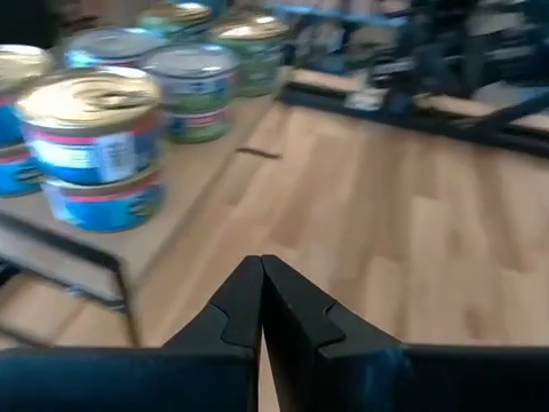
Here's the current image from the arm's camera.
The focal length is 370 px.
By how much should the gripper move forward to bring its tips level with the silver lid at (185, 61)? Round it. Approximately 10 inches
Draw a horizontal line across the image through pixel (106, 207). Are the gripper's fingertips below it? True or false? True
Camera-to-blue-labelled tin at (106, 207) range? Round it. Approximately 9 inches
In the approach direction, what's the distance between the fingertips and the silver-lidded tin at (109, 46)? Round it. Approximately 11 inches
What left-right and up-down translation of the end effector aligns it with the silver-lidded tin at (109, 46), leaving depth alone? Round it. Left: 5 inches, up: 3 inches
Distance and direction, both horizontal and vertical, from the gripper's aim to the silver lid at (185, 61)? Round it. Left: 2 inches, up: 3 inches
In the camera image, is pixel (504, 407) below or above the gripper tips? Below
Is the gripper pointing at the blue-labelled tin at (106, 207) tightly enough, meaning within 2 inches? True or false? False
